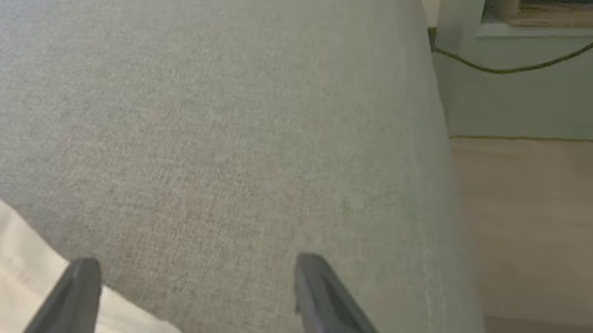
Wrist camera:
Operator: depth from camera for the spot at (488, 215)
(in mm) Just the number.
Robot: 713
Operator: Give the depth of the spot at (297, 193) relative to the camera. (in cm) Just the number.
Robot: 20.2
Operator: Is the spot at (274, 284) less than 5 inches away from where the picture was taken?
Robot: no
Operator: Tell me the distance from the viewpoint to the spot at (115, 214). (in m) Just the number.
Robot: 0.180
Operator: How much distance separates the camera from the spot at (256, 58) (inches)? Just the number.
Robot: 10.5
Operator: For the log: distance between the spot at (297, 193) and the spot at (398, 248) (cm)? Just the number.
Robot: 4.3
